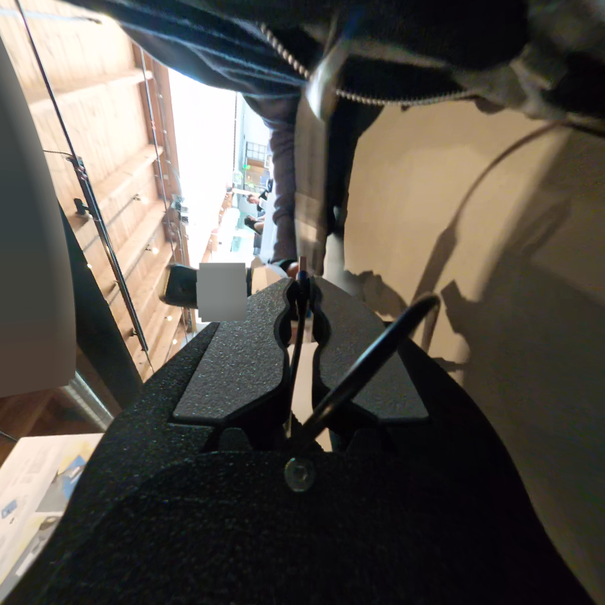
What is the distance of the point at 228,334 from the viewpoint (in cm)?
8.8

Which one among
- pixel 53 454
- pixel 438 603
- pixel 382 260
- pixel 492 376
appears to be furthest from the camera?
pixel 53 454

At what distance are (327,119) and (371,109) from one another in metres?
0.18

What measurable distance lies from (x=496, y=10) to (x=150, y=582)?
0.12m

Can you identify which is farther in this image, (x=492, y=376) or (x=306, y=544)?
(x=492, y=376)

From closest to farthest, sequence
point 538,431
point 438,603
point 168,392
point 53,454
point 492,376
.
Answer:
point 438,603 < point 168,392 < point 538,431 < point 492,376 < point 53,454

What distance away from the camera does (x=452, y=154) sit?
0.16m

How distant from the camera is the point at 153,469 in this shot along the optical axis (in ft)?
0.17

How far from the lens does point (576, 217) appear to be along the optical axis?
0.09m

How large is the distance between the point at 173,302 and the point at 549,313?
28.5 cm

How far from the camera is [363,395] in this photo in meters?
0.07

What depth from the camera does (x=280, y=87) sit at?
0.30 m

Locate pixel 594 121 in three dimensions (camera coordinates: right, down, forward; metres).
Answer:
(0.100, -0.062, 0.087)

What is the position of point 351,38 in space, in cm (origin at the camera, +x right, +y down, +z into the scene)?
(1.2, -6.3, 6.0)

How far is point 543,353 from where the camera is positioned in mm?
98

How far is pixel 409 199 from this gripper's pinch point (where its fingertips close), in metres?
0.12

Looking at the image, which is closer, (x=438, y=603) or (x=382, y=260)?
(x=438, y=603)

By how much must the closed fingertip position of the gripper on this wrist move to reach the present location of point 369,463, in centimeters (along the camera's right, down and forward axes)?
(1.4, 4.3, -9.2)

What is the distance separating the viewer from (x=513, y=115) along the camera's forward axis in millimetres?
122

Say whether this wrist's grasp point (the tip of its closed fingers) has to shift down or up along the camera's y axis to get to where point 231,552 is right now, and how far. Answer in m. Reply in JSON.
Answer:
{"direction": "down", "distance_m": 0.051}

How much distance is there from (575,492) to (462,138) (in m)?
0.18

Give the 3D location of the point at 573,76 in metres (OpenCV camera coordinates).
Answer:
(0.073, -0.061, 0.068)

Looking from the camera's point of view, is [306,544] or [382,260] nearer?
[306,544]

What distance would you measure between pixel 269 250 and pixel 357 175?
0.532 feet

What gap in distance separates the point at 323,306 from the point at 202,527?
7.4 centimetres

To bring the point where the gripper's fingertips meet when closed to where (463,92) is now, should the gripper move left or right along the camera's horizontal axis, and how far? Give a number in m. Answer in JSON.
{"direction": "right", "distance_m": 0.079}

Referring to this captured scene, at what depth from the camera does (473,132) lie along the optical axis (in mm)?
145
